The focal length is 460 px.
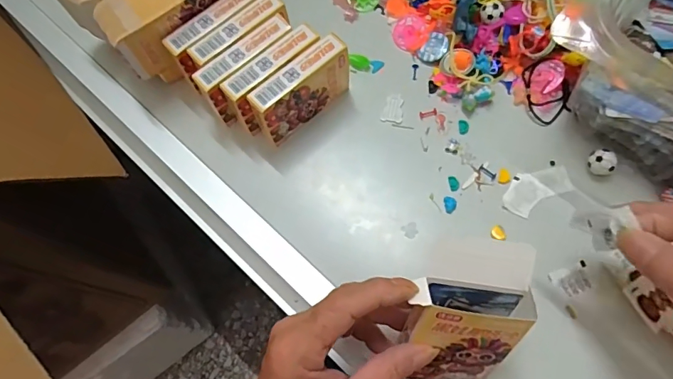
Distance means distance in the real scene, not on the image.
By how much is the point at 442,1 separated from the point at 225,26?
21.3 centimetres

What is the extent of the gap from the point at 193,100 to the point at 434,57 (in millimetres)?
237

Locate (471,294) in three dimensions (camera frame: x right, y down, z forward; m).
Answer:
(0.086, 0.066, 0.290)

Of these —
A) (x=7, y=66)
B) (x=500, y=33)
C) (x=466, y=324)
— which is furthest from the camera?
(x=7, y=66)

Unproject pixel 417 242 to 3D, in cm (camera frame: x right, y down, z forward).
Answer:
(6.8, 4.4, 38.2)

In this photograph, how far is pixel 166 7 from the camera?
372mm

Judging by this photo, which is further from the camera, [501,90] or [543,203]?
[501,90]

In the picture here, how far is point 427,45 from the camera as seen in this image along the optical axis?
0.44 meters

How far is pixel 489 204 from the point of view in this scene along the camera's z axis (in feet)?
1.28

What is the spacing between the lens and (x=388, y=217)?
1.293 ft

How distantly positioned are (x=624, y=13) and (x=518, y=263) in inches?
9.79

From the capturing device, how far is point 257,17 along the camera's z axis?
39.1cm

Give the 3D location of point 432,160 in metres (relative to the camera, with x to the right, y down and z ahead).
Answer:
(0.085, -0.026, 0.406)

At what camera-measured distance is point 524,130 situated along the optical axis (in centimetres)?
41.2

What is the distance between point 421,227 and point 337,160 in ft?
0.32

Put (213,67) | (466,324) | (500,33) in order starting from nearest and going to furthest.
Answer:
(466,324) → (213,67) → (500,33)

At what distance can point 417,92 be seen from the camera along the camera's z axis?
431mm

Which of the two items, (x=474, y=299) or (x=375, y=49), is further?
(x=375, y=49)

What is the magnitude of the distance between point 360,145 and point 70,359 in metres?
0.61

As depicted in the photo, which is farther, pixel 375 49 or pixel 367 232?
pixel 375 49

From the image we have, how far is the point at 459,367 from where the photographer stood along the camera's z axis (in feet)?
1.01

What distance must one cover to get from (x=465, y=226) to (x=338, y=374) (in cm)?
17.3

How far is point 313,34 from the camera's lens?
1.257 feet
